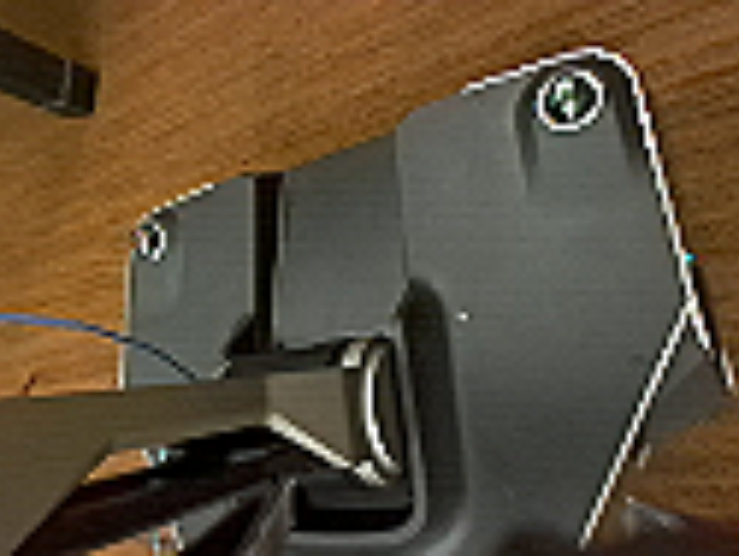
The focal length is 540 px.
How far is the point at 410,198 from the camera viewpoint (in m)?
0.524

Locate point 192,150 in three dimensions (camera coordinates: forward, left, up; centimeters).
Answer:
(93.0, 30.9, 22.2)

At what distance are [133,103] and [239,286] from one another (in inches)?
24.30

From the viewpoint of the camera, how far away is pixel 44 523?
0.741 feet

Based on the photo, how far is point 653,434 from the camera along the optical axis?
0.408 metres

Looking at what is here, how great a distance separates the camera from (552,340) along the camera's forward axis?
43.6cm

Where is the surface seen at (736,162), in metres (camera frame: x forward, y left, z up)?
(0.531, -0.371, 0.117)

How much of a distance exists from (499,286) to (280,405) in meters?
0.218

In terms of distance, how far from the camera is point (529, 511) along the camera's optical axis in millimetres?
416

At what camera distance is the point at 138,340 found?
0.685 meters

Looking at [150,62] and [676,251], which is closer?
[676,251]

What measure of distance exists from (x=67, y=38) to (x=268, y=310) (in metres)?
0.891

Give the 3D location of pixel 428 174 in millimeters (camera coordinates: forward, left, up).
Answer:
(521, -58, 102)

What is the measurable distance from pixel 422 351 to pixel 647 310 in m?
0.184

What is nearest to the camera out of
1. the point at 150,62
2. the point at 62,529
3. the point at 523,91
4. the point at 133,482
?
the point at 62,529

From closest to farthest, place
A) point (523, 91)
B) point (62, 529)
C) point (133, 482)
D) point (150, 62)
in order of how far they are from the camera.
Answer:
point (62, 529) → point (133, 482) → point (523, 91) → point (150, 62)

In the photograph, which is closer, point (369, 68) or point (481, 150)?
point (481, 150)

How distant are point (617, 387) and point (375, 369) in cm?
18.8

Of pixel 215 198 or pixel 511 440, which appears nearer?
pixel 511 440

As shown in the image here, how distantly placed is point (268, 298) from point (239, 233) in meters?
0.089

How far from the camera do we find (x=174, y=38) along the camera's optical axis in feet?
3.215

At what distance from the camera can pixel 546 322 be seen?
17.36 inches

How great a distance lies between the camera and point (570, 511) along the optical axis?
40.3 centimetres
